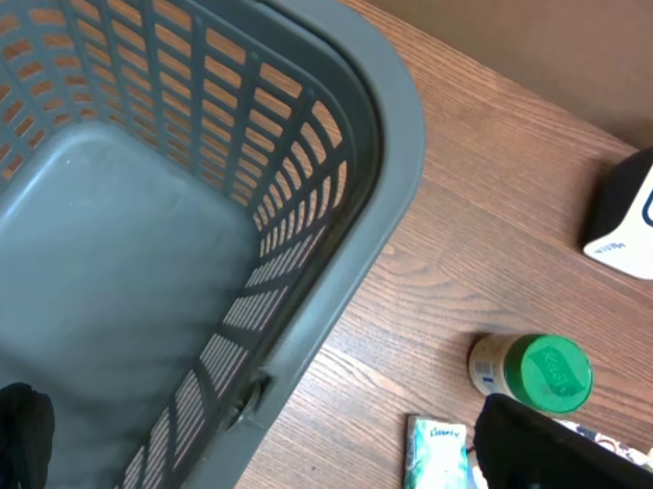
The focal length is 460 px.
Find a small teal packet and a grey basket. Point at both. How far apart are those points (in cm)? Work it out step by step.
Small teal packet: pixel (436, 439), depth ≈ 41.8 cm
Grey basket: pixel (114, 166), depth ≈ 43.7 cm
Offset across the image ≈ 39.5 cm
Depth offset = 43.7 - 41.8 = 1.9 cm
Total distance = sqrt(offset across the image^2 + depth offset^2) = sqrt(39.5^2 + 1.9^2) = 39.5 cm
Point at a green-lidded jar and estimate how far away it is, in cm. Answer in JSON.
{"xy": [531, 367], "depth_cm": 38.3}
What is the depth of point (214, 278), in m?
0.426
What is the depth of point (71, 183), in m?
0.429
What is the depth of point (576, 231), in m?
0.505
